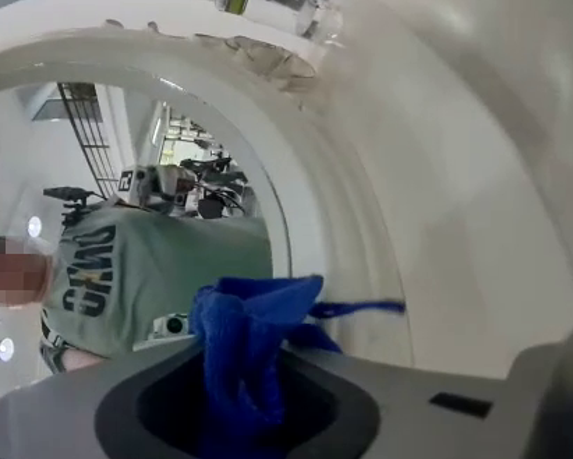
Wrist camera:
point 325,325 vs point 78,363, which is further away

Point 78,363.

